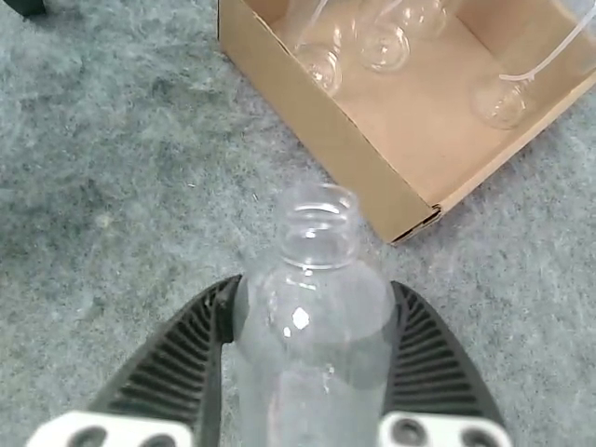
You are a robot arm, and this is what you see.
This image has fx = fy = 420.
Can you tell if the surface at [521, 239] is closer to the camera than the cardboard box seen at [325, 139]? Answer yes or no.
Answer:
no
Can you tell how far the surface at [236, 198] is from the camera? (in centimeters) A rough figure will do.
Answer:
22 cm
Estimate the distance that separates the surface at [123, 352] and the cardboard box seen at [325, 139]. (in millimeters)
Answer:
135 mm
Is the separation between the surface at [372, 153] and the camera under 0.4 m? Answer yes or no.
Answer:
yes
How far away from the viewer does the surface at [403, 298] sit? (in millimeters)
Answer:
123 mm
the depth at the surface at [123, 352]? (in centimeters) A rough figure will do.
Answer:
18 cm
